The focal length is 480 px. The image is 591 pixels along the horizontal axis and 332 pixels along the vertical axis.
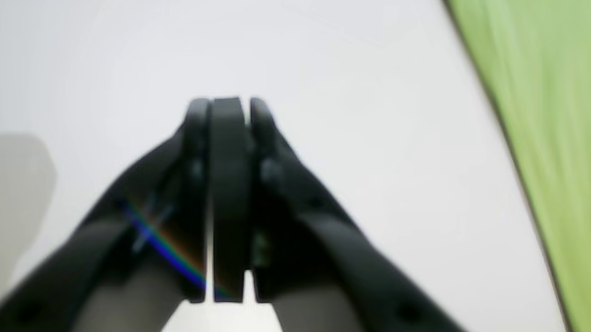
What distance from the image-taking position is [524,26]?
0.991 ft

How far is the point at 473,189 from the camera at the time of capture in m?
0.285

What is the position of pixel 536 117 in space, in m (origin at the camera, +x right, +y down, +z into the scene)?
(0.142, -0.030, 0.311)

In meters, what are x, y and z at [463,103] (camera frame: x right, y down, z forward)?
(0.090, -0.035, 0.278)

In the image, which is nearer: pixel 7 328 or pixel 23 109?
pixel 7 328

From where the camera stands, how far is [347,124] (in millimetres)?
233

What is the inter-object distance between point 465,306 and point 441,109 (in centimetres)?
11.3

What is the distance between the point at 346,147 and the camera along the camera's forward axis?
23.4cm

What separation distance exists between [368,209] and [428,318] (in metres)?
0.179

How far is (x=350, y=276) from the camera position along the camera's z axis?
7.1 centimetres

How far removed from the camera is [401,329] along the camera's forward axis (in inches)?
2.51

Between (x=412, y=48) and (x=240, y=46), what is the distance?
0.098 meters

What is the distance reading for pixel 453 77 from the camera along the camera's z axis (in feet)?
0.891

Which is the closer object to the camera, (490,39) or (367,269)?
(367,269)

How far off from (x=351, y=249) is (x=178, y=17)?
0.141 metres

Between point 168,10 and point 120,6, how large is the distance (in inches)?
0.75

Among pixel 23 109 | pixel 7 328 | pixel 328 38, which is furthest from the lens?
pixel 328 38

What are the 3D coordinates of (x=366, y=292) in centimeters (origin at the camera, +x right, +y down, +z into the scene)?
(0.9, 1.8, 6.8)

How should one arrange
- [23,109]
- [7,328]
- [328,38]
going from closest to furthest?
[7,328] → [23,109] → [328,38]

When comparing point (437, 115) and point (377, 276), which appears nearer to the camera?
point (377, 276)

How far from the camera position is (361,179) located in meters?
0.241

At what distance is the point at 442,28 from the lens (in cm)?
26.5

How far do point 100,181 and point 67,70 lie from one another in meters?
0.043
